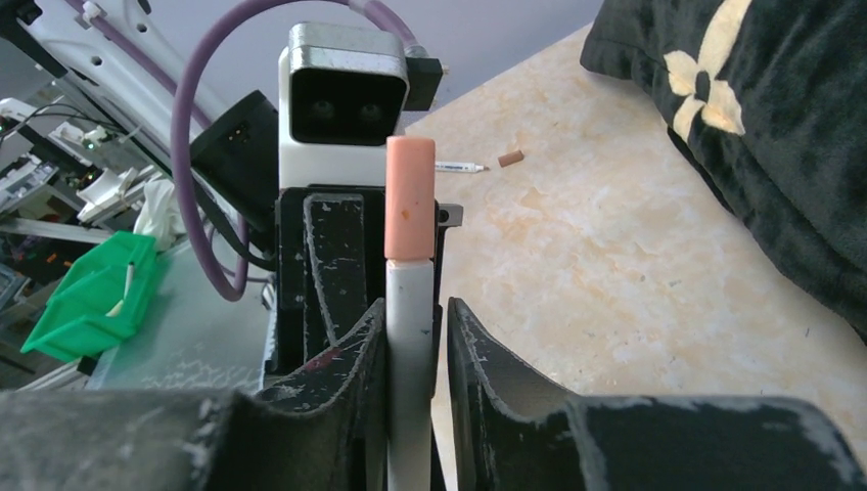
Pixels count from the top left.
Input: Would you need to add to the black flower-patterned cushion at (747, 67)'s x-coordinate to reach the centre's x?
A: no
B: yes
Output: A
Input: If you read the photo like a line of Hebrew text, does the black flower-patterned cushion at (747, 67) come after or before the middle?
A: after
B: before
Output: B
